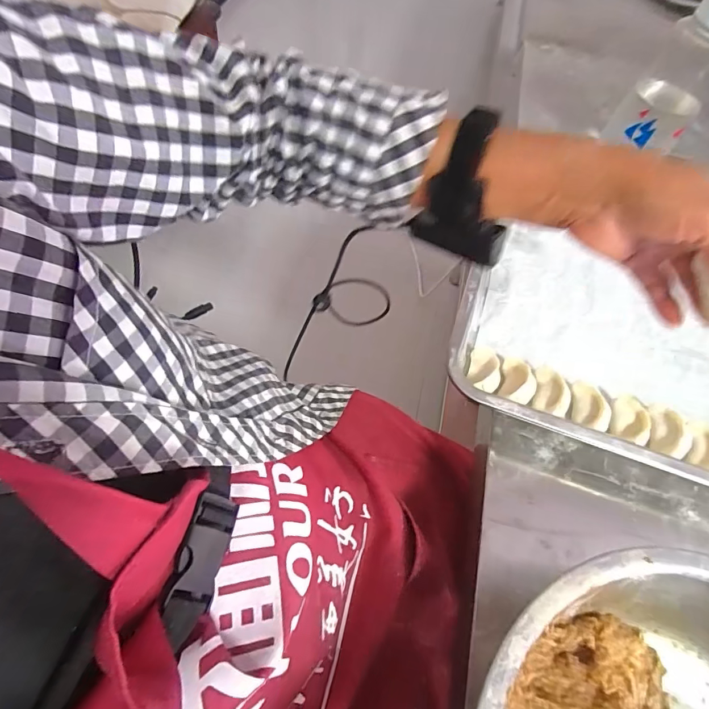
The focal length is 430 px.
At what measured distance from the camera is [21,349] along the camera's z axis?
163 mm

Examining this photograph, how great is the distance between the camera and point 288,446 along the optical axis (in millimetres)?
306

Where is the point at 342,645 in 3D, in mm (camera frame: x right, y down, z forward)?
(-9, 217, 317)

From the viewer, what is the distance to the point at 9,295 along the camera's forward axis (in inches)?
6.27

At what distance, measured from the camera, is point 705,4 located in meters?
0.468

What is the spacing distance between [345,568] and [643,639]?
0.729 ft

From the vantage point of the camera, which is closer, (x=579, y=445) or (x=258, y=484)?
(x=258, y=484)

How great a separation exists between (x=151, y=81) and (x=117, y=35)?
20mm

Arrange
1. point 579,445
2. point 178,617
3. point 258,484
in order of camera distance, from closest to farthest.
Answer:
point 178,617, point 258,484, point 579,445

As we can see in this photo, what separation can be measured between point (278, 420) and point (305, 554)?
97mm

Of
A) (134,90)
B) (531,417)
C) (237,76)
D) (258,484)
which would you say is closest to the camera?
(134,90)

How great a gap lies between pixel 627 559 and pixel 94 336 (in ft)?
1.070

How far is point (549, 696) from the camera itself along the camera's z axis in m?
0.276

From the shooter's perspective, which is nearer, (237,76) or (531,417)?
(237,76)

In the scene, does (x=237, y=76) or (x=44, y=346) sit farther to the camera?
(x=237, y=76)

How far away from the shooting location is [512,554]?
0.344m

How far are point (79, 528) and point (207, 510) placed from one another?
11.2cm

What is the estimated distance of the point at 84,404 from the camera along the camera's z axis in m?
0.167

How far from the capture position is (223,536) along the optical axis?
9.54 inches

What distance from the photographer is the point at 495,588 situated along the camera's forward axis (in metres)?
0.332

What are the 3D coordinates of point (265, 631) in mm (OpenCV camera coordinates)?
(-49, 152, 234)

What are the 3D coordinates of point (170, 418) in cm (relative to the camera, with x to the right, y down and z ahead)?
(-8.9, 3.1, 20.6)

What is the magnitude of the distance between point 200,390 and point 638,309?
0.474 meters
